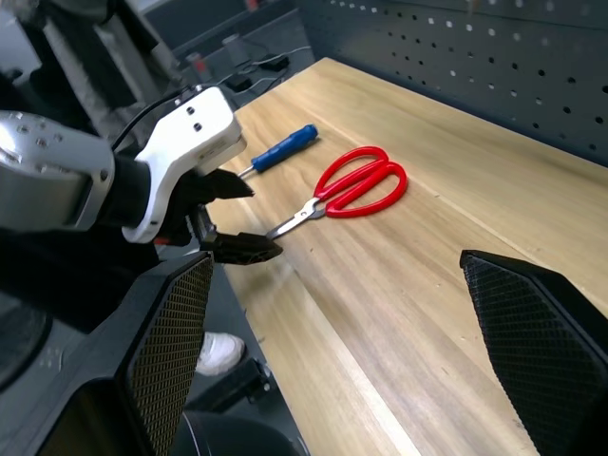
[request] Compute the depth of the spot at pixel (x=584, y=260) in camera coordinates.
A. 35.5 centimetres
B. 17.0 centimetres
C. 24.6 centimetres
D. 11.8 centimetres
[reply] C.
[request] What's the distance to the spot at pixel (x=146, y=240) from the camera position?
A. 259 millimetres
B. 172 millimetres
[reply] A.
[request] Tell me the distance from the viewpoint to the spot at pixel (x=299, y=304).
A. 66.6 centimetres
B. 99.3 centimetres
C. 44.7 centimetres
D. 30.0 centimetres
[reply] D.
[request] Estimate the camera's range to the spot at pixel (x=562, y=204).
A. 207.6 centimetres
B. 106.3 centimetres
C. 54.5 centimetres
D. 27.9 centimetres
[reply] D.
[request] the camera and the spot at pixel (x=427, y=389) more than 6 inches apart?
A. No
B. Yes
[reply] B.
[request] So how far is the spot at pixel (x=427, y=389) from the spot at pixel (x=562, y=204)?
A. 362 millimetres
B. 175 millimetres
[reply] B.
